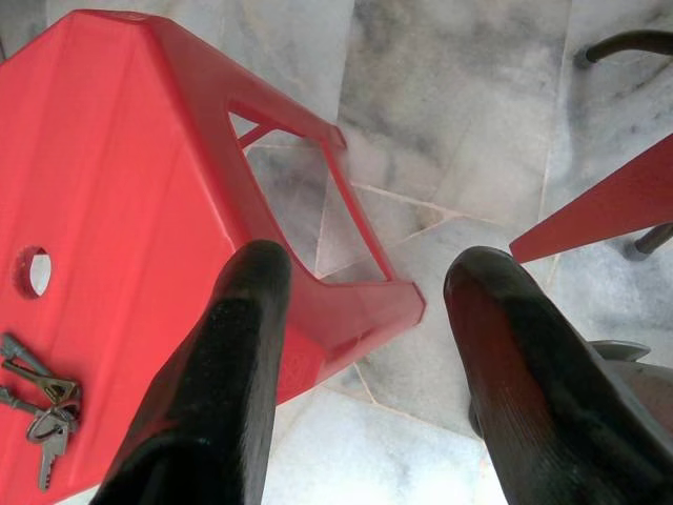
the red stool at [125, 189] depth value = 9.1 inches
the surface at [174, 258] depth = 8.8 inches
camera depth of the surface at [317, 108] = 26.3 inches
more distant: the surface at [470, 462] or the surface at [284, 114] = The surface at [470, 462]
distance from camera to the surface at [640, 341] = 22.4 inches
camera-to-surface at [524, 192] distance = 23.6 inches
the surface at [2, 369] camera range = 9.9 inches
